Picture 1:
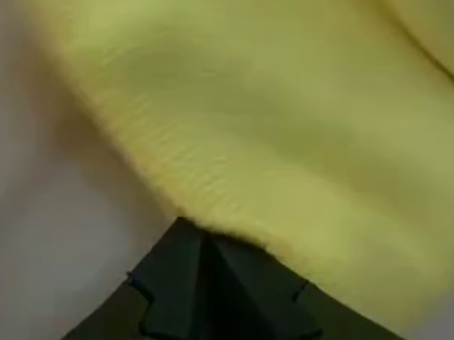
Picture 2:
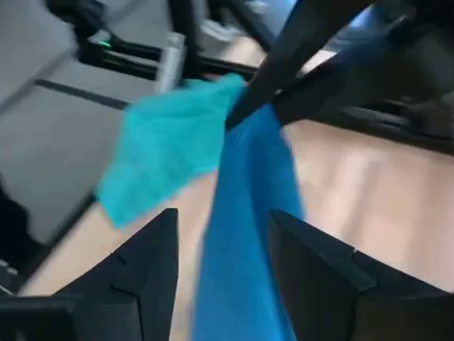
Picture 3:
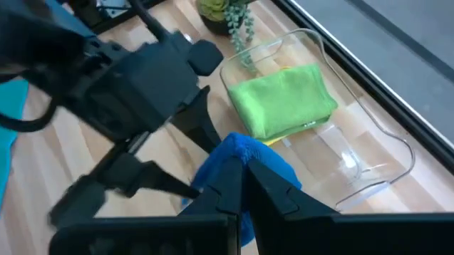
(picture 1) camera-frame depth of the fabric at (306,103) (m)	0.121
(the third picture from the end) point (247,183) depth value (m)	0.105
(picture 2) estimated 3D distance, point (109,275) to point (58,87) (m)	2.255
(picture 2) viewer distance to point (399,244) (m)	0.390
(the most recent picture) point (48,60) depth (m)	0.143
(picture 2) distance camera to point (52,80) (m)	2.045
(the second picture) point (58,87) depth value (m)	2.000
